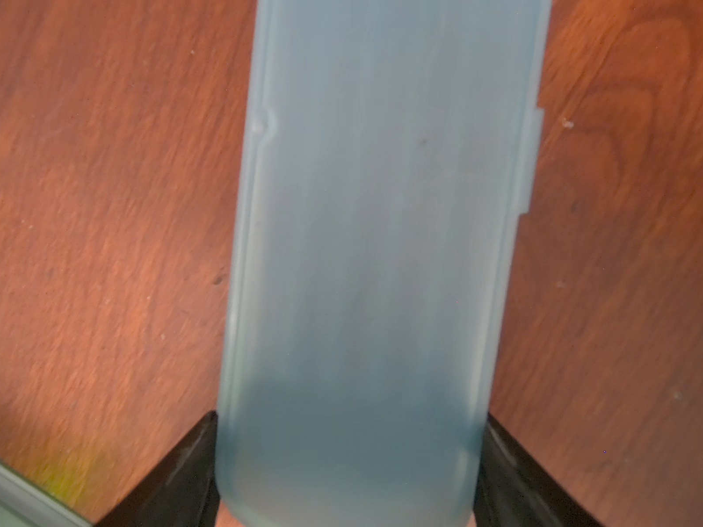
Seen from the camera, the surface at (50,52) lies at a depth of 9.7 cm.
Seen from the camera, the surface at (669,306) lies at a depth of 9.4 cm.
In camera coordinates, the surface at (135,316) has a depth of 10.3 cm.
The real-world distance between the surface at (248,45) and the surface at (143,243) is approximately 7.1 cm.
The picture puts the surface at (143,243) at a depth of 10.1 cm.
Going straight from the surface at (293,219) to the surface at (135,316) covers 6.7 cm.
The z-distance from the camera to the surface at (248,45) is 9.4 cm.
